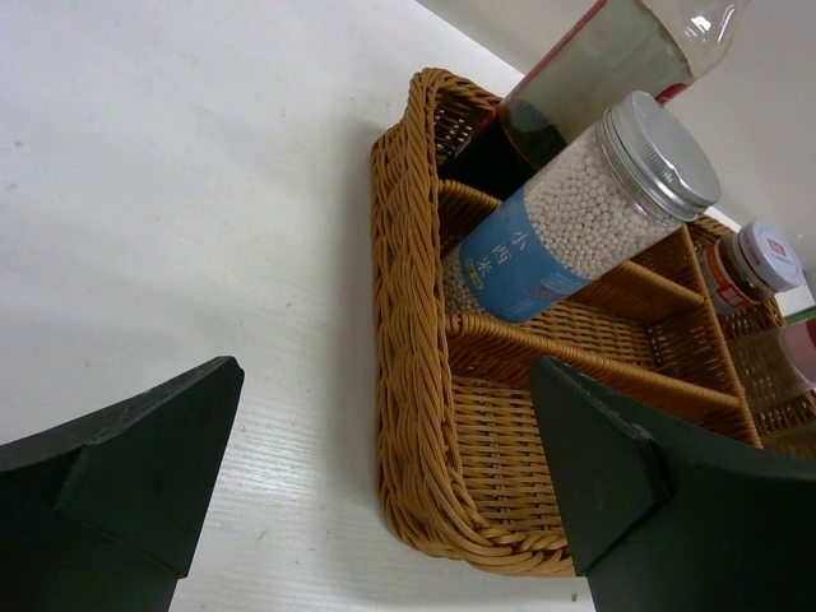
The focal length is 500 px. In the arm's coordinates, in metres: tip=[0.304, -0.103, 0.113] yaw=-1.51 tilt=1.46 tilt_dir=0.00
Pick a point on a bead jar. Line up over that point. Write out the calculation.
Bead jar: pixel (574, 217)
Spot straight below the gripper: (269, 452)
Offset right in the image ≈ 0.080 m
Offset up in the image ≈ 0.083 m
Image right, in the arm's axes = (cos(yaw), sin(yaw)) = (cos(-1.51), sin(-1.51)) = (0.061, -0.998)
Image up, in the arm's axes = (-sin(yaw), cos(yaw)) = (0.998, 0.061)
Move = offset right * image right + offset up * image up = 0.080 * (0.061, -0.998) + 0.083 * (0.998, 0.061) = (0.088, -0.075) m
Target = tip + move = (0.304, -0.103) + (0.088, -0.075) = (0.392, -0.178) m
Length of the move = sqrt(0.088^2 + (-0.075)^2) = 0.116 m
Lined up to begin with (within 0.02 m)? 0.116 >= 0.02, so no
